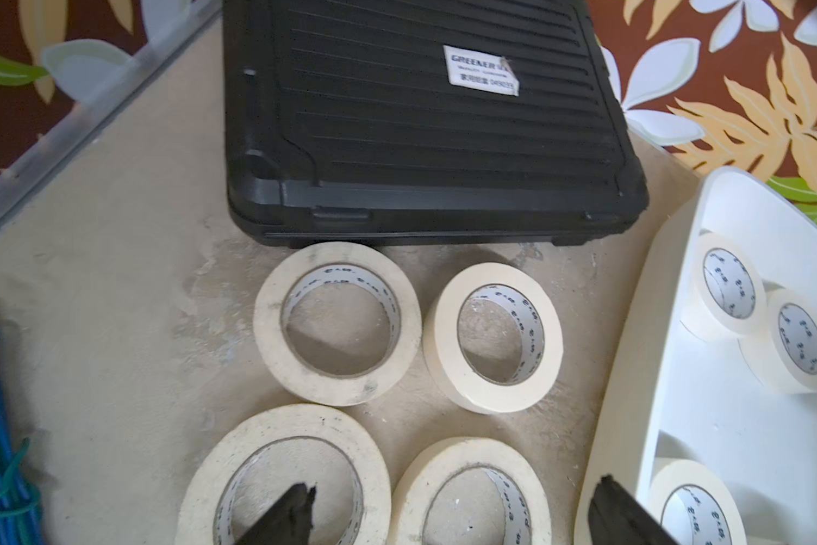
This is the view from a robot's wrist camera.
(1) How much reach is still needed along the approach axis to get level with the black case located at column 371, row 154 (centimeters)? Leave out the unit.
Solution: 20.9
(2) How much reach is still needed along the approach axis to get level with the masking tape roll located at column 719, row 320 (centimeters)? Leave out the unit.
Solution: 27.6
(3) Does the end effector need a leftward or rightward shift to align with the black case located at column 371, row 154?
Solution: left
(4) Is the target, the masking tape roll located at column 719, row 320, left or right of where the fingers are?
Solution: right
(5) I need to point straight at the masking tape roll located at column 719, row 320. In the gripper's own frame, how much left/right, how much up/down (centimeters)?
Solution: right 27.8, down 10.9
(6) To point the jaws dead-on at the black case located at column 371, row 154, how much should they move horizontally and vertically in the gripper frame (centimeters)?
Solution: left 6.2, up 5.6
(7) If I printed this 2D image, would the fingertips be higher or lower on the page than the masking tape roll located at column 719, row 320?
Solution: lower
